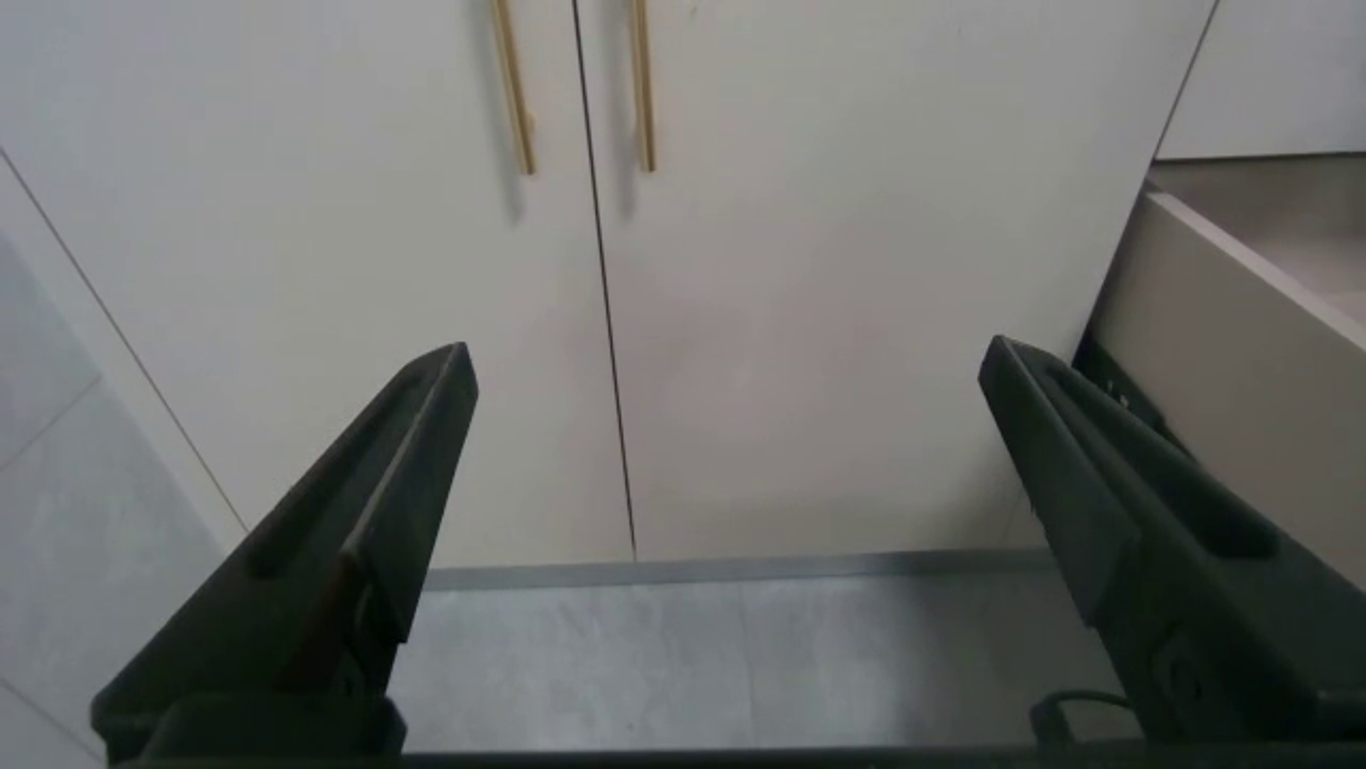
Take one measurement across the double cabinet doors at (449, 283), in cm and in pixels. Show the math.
Real size ≈ 77.9 cm
Endpoints: (90, 283), (1098, 283)
Apparent size = 1098 - 90 = 1008 px
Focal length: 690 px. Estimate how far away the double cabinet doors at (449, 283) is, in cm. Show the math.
Distance from the camera = focal length · real size / apparent size = 690 · 77.9 / 1008 = 53.3 cm
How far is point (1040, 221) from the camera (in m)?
0.520
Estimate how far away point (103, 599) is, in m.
0.556
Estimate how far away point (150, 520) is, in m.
0.600
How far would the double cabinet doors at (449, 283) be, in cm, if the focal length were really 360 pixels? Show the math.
Distance from the camera = focal length · real size / apparent size = 360 · 77.9 / 1008 = 27.8 cm
